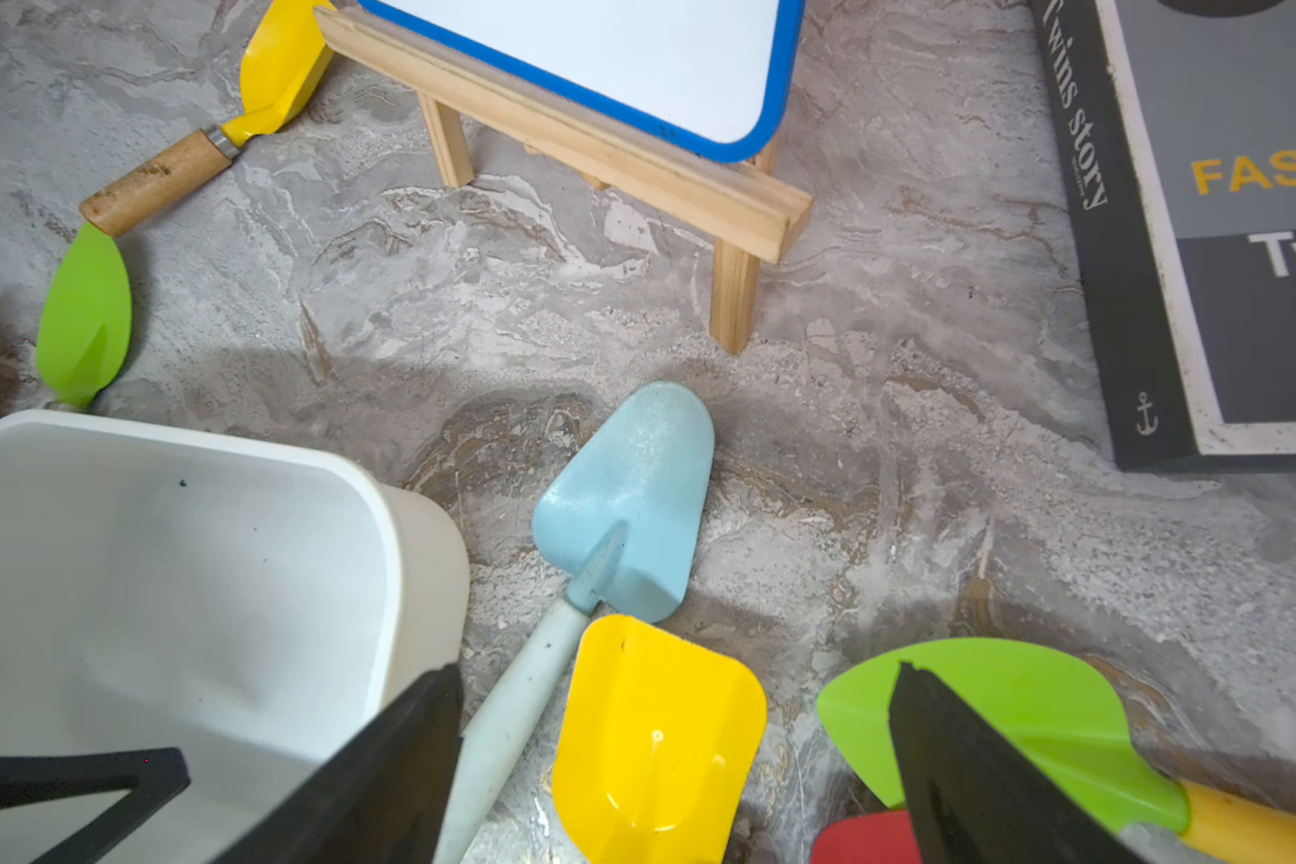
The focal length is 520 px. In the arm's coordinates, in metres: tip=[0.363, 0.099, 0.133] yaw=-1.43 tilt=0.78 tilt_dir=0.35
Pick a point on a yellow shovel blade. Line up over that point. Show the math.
Yellow shovel blade: at (659, 739)
Spot straight below the gripper: (744, 629)
Offset right in the image ≈ -0.032 m
Offset up in the image ≈ -0.037 m
Image right, in the arm's axes = (cos(yaw), sin(yaw)) = (cos(-1.43), sin(-1.43)) = (0.140, -0.990)
Image up, in the arm's axes = (-sin(yaw), cos(yaw)) = (0.990, 0.140)
Move = offset right * image right + offset up * image up = -0.032 * (0.140, -0.990) + (-0.037) * (0.990, 0.140) = (-0.041, 0.026) m
Target = tip + move = (0.363, 0.099) + (-0.041, 0.026) = (0.322, 0.125) m
Length of the move = sqrt((-0.041)^2 + 0.026^2) = 0.049 m
Lined up already (within 0.02 m)? 0.049 >= 0.02, so no
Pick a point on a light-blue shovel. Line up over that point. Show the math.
Light-blue shovel: at (629, 508)
Spot straight below the gripper: (744, 629)
Offset right in the image ≈ -0.048 m
Offset up in the image ≈ 0.044 m
Image right, in the arm's axes = (cos(yaw), sin(yaw)) = (cos(-1.43), sin(-1.43)) = (0.140, -0.990)
Image up, in the arm's axes = (-sin(yaw), cos(yaw)) = (0.990, 0.140)
Move = offset right * image right + offset up * image up = -0.048 * (0.140, -0.990) + 0.044 * (0.990, 0.140) = (0.037, 0.054) m
Target = tip + move = (0.363, 0.099) + (0.037, 0.054) = (0.400, 0.153) m
Length of the move = sqrt(0.037^2 + 0.054^2) = 0.065 m
Lined up already (within 0.02 m)? 0.065 >= 0.02, so no
